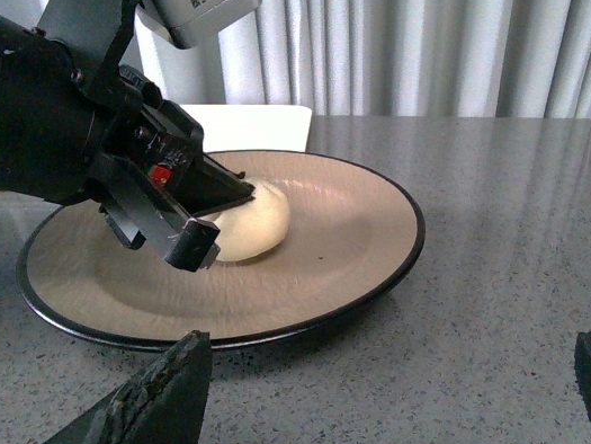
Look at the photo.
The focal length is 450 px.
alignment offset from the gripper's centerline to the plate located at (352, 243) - 0.005 m to the left, then 0.071 m down.
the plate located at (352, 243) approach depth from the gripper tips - 0.168 m.
